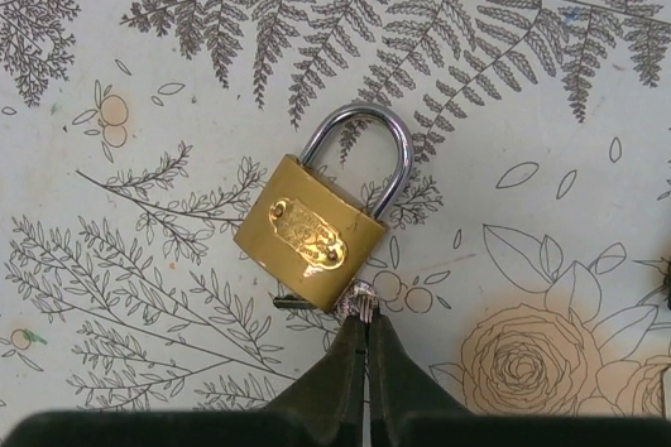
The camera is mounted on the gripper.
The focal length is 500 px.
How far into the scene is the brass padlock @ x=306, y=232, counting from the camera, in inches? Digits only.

5.6

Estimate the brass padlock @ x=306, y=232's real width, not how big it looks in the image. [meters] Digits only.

0.035

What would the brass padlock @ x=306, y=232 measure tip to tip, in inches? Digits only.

2.3

